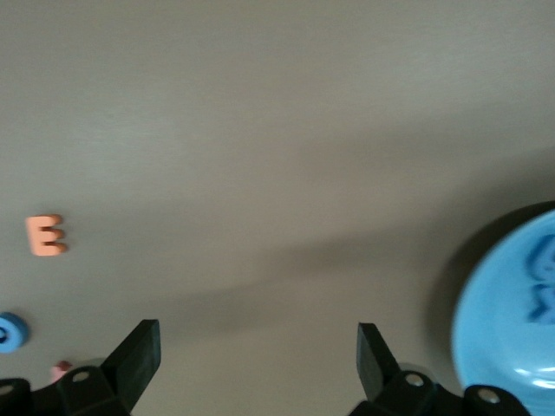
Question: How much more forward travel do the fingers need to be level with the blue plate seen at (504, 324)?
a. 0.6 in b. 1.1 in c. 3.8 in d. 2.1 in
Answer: c

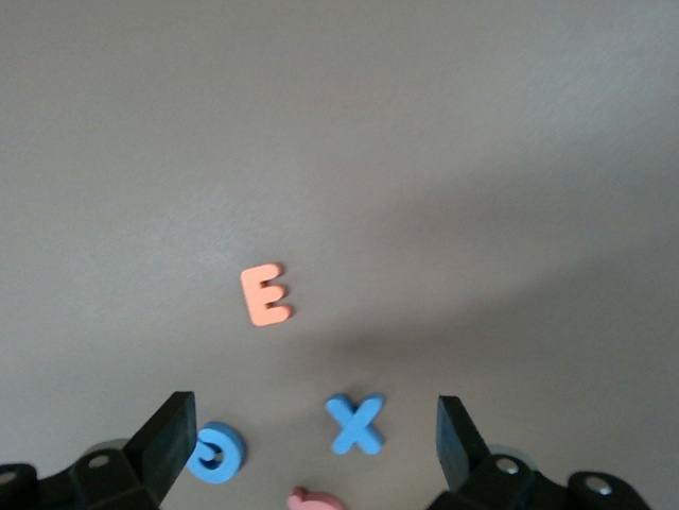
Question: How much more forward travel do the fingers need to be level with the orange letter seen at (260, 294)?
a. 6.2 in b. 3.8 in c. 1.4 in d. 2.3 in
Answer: d

